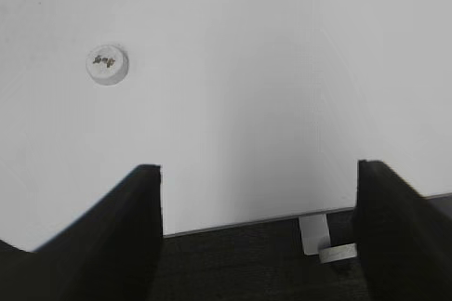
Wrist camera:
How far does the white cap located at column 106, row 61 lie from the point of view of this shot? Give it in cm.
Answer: Roughly 36.3 cm.
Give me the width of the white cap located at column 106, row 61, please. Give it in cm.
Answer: Roughly 3.1 cm.
